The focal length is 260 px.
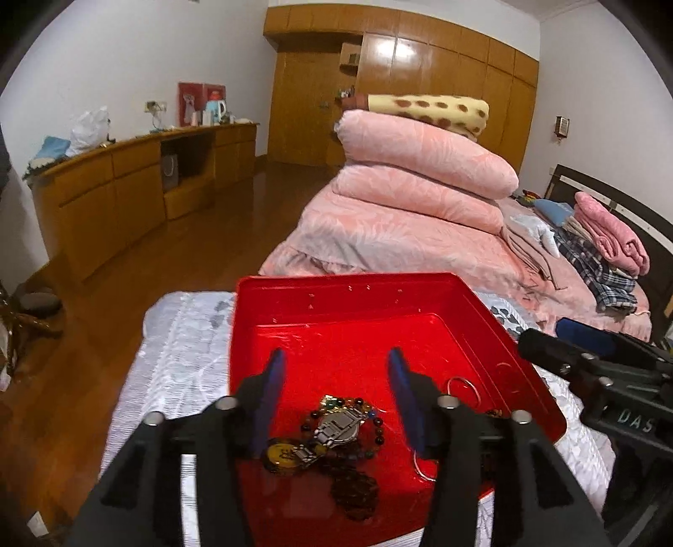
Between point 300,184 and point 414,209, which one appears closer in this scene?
point 414,209

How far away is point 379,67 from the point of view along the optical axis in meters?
2.175

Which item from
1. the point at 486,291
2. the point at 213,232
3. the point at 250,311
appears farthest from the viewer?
the point at 213,232

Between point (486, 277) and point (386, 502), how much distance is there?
2.210ft

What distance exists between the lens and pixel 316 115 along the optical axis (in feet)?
9.797

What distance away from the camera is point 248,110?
2.550 metres

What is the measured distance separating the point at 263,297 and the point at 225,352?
0.069m

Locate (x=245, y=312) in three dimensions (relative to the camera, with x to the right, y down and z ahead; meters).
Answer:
(-0.085, 0.024, 0.229)

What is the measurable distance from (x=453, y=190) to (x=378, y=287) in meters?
0.680

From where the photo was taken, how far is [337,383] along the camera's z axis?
0.762 feet

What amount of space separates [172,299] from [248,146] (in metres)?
2.422

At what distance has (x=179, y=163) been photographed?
5.059 feet

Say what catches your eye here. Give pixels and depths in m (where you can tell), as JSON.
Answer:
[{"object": "multicoloured bead bracelet", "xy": [374, 421]}, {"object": "metal-band watch", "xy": [337, 429]}, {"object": "red tray", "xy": [345, 295], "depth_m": 0.273}]

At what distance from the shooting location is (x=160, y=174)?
121.0 cm

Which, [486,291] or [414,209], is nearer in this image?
[486,291]

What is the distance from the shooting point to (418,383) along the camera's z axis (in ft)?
0.292

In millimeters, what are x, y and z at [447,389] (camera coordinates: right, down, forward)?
(114, 106, 234)

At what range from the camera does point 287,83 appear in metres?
2.770
